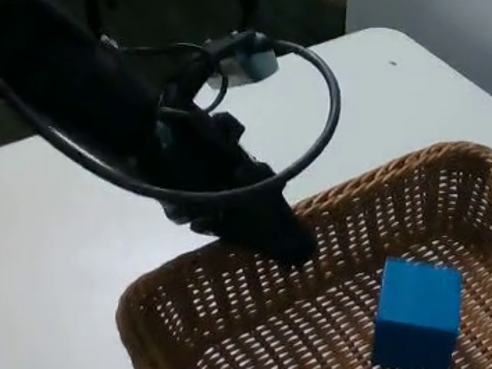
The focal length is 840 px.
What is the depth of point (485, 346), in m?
0.599
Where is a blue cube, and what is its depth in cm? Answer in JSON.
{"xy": [419, 307], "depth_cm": 52.0}
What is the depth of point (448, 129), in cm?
90.4
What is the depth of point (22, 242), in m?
0.751
